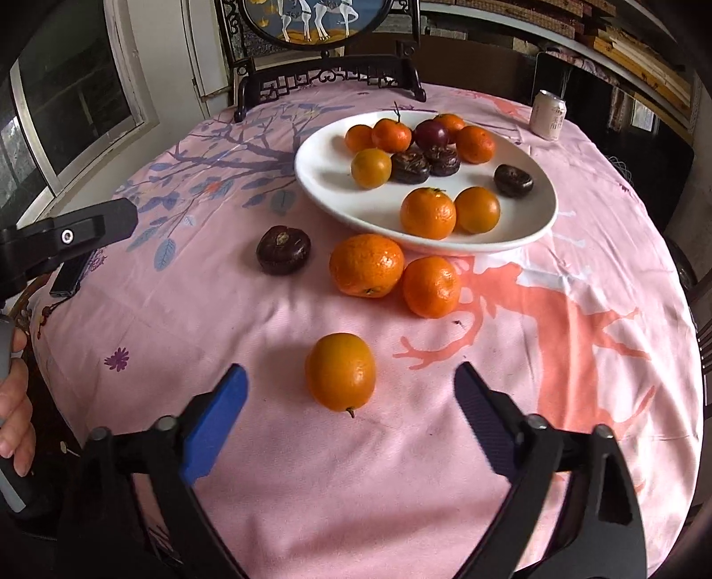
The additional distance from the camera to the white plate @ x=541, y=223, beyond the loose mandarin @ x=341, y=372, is 5.3 cm.
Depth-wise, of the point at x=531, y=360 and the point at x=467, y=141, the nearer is the point at x=531, y=360.
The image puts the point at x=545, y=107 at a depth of 30.5 cm.
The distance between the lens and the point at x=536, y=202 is 20.5 cm.
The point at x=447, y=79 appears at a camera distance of 84.5 cm.
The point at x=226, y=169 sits 30.6 cm from the camera.
